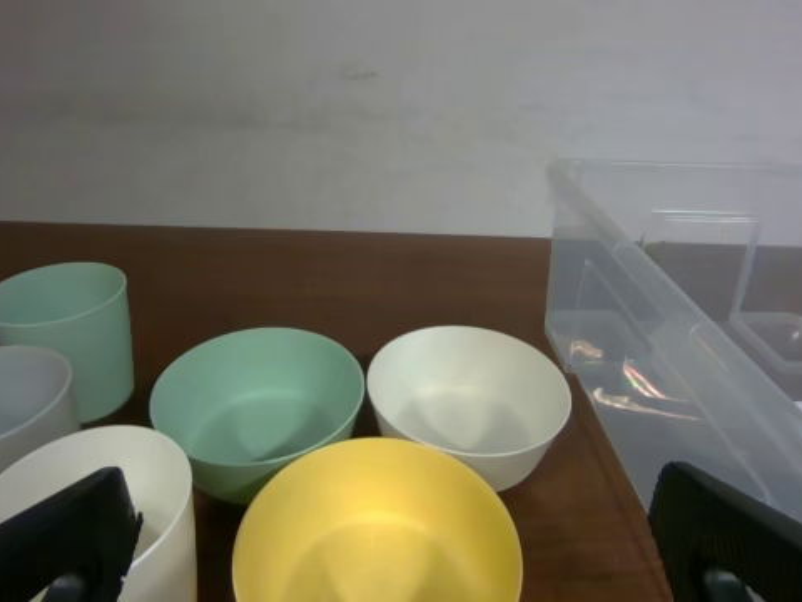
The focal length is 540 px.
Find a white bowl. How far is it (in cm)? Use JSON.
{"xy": [470, 395], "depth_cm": 37.8}
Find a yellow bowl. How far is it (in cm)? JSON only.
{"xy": [376, 525], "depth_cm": 28.3}
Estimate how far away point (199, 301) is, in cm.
48.3
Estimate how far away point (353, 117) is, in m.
0.563
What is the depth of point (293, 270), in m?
0.541
